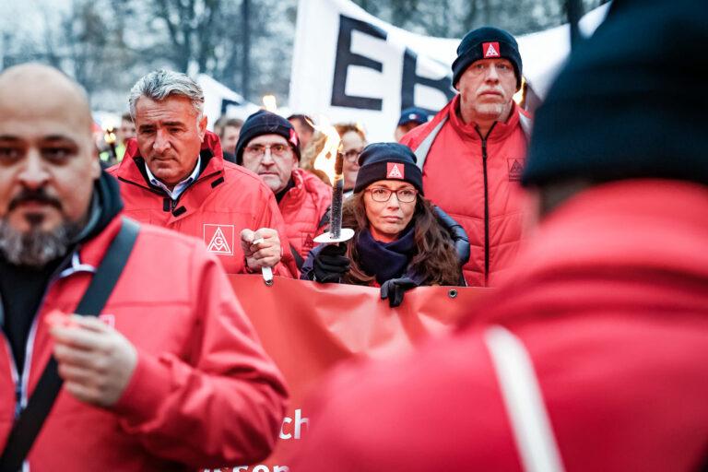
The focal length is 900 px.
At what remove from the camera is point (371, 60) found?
8164 millimetres

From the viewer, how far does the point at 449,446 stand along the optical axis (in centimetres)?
104

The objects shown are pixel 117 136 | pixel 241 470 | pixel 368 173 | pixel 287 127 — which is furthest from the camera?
pixel 117 136

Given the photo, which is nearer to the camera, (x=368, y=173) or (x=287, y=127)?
(x=368, y=173)

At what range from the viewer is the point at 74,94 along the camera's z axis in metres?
2.52

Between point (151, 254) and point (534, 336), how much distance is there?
1.67m

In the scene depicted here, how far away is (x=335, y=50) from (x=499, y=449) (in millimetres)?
7266

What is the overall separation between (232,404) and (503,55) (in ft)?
13.1

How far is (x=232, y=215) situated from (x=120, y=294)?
2.41m

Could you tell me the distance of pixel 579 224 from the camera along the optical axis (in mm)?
1133

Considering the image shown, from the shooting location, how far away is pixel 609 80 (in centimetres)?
116

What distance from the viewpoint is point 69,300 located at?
2.38m

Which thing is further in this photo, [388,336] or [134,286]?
[388,336]

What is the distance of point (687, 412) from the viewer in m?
1.02

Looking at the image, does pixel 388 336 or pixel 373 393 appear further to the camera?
pixel 388 336

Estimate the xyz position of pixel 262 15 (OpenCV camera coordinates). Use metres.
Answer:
(-2.85, -6.86, 27.86)

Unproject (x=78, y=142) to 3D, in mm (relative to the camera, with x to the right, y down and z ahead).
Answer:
(-769, -262, 2506)

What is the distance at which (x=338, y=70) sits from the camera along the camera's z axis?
317 inches

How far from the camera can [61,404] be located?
2268 millimetres

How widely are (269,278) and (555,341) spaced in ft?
11.2

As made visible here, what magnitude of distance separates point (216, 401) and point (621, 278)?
146 cm

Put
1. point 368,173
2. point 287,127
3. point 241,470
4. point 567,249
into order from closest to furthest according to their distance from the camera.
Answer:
1. point 567,249
2. point 241,470
3. point 368,173
4. point 287,127

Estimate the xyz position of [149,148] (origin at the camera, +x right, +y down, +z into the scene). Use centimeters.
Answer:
(-111, -47, 486)
